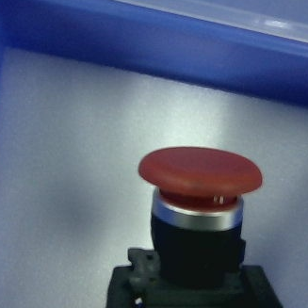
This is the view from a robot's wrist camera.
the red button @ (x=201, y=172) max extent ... 0.039 meters
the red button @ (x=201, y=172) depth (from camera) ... 0.132 meters
